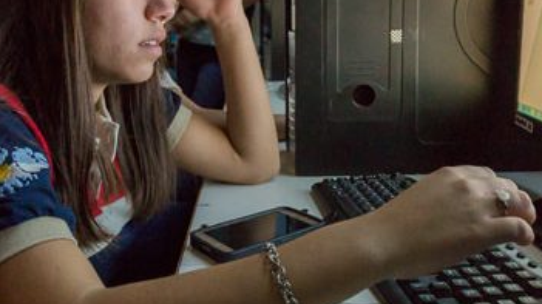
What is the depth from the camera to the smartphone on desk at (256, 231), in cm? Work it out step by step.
Opposite edges: (193, 249), (318, 217)
Actual span parallel to the image plane ≈ 15.6 cm
Span in the image = √((318 − 193)² + (249 − 217)²) = 129 px
Focal length ≈ 630 px
Distance from the camera = focal length × actual span ÷ span in the image = 630 × 15.6 ÷ 129 = 76.2 cm
